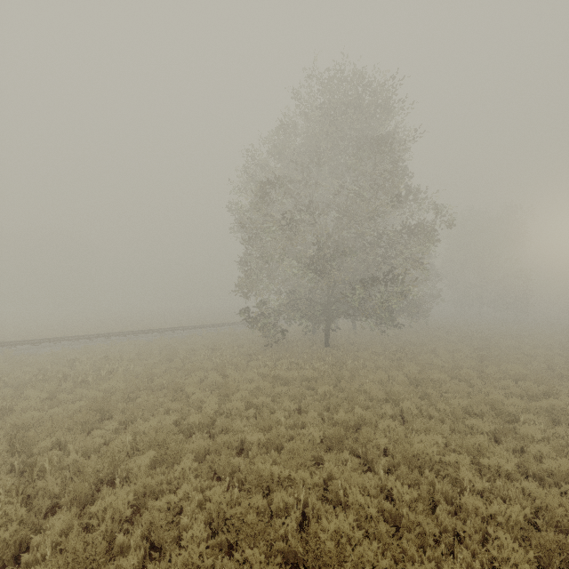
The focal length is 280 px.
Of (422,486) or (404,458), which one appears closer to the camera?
(422,486)

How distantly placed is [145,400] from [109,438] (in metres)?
2.41

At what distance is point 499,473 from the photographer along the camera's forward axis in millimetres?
6219

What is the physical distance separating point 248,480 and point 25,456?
568cm

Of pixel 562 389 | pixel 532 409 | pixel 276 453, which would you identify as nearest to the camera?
pixel 276 453

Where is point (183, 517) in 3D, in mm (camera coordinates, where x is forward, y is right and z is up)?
(4977, -1765, -4082)

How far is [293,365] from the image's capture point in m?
14.9

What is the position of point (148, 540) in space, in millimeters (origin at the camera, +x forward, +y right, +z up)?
(4805, -2290, -4332)

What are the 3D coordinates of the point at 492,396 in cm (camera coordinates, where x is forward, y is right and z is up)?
(1012, 738, -397)

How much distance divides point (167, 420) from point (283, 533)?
5202 mm

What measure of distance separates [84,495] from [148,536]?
1685mm

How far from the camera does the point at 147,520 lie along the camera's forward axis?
4746 millimetres

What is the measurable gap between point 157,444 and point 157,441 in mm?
339

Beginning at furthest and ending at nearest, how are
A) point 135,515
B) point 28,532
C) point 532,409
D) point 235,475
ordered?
point 532,409, point 235,475, point 135,515, point 28,532

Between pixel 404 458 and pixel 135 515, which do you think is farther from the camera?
pixel 404 458

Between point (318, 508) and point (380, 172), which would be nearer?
point (318, 508)

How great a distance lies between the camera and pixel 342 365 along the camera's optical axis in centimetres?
1477

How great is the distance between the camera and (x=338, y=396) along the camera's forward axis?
11.4m

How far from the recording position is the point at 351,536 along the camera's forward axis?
4.40 meters

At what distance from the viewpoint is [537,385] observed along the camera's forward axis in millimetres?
12219

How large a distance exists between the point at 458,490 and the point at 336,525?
278 centimetres
